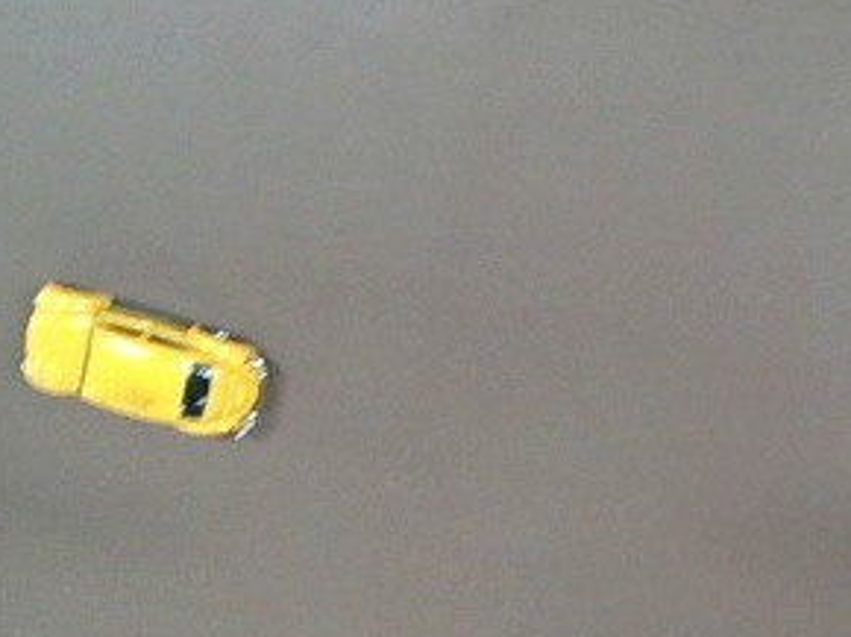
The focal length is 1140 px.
how long is the yellow beetle car
Give it in cm. Reply in plain English.
It comes to about 10 cm.
I'd like to know the width of the yellow beetle car. Give it in cm. Reply in plain English.
I'd estimate 5 cm.
How far does the camera sit from the yellow beetle car (cm)? Reply in plain English.
Somewhere near 49 cm.
